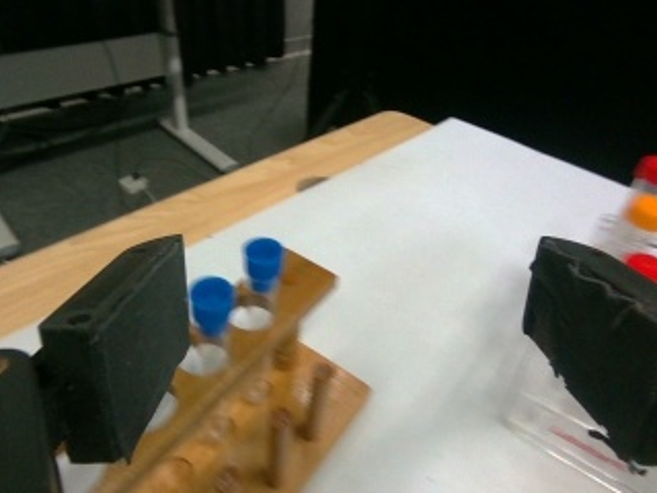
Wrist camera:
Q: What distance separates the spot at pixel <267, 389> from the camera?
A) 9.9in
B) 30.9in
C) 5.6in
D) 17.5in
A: A
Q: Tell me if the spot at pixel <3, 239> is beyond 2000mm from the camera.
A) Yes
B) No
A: B
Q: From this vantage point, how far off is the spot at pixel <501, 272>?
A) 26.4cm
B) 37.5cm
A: B
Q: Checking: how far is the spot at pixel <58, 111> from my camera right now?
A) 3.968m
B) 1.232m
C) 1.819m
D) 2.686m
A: C
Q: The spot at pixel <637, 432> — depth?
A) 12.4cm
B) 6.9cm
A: B
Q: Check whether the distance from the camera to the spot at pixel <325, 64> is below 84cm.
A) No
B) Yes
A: A
